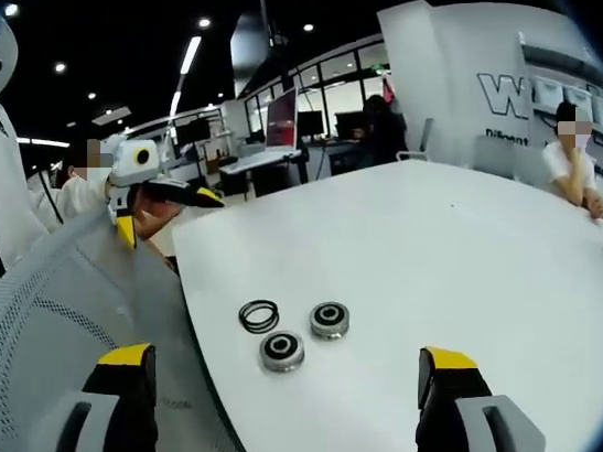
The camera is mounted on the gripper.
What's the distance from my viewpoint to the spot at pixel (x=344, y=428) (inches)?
The spot at pixel (x=344, y=428) has a depth from the camera of 4.9 in.
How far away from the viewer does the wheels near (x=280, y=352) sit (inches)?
The z-distance from the camera to the wheels near (x=280, y=352) is 7.3 in.
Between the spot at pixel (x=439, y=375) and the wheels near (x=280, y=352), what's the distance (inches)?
In the real scene, the spot at pixel (x=439, y=375) and the wheels near (x=280, y=352) are separated by 5.7 in, point to point.
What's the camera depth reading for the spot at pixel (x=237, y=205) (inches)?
The estimated depth of the spot at pixel (x=237, y=205) from the camera is 26.0 in.
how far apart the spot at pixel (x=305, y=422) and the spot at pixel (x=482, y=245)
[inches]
The segment joining the spot at pixel (x=305, y=422) and the spot at pixel (x=482, y=245) has a length of 14.8 in.
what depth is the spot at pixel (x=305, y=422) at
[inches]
In this image, the depth of the spot at pixel (x=305, y=422) is roughly 5.3 in.
